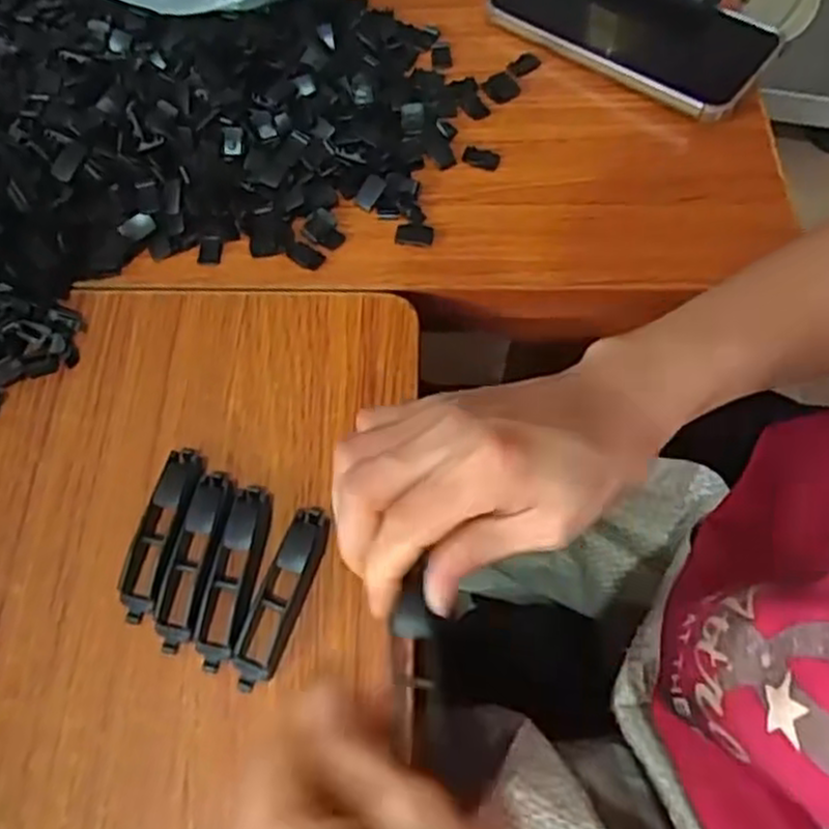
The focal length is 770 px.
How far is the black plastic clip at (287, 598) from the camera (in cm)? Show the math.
Edges: (318, 509), (243, 689)
True span: about 8.5 cm
Apparent span = sqrt((318 - 243)^2 + (689 - 509)^2) = 195 px
Distance from the camera = focal length * true span / apparent span = 770 * 8.5 / 195 = 33.6 cm
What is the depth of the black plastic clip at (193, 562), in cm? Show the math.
Edges: (217, 472), (166, 651)
True span: about 8.3 cm
Apparent span = sqrt((217 - 166)^2 + (651 - 472)^2) = 186 px
Distance from the camera = focal length * true span / apparent span = 770 * 8.3 / 186 = 34.4 cm
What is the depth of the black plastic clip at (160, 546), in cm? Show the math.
Edges: (188, 449), (126, 619)
True span: about 8.2 cm
Apparent span = sqrt((188 - 126)^2 + (619 - 449)^2) = 181 px
Distance from the camera = focal length * true span / apparent span = 770 * 8.2 / 181 = 34.9 cm
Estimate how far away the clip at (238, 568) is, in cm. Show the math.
Edges: (258, 488), (207, 669)
True span: about 8.3 cm
Apparent span = sqrt((258 - 207)^2 + (669 - 488)^2) = 188 px
Distance from the camera = focal length * true span / apparent span = 770 * 8.3 / 188 = 34.0 cm
